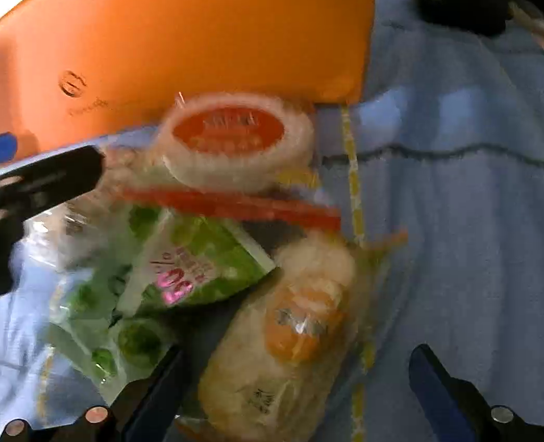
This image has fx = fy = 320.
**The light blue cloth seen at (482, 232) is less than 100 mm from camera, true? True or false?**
False

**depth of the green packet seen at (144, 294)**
110 mm

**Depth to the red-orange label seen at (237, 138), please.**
142 mm

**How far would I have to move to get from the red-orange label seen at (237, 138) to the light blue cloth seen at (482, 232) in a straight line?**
123 mm

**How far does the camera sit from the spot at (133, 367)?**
103 mm

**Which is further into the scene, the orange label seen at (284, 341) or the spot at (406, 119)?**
The spot at (406, 119)

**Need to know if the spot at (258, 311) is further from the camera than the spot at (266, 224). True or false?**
False

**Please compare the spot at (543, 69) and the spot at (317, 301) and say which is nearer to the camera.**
The spot at (317, 301)

